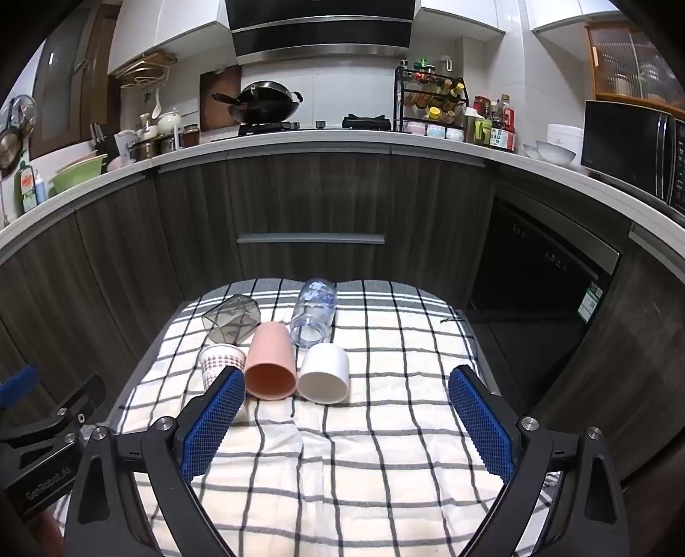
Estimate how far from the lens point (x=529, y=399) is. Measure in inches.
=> Approx. 23.6 inches.
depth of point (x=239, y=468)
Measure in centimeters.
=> Approx. 25.0 centimeters.
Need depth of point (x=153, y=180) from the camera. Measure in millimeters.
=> Approx. 816 millimeters.
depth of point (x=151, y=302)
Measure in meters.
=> Approx. 0.910 meters.
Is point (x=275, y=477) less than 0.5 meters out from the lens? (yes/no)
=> Yes.
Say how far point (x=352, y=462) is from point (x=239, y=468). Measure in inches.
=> Approx. 5.5 inches.
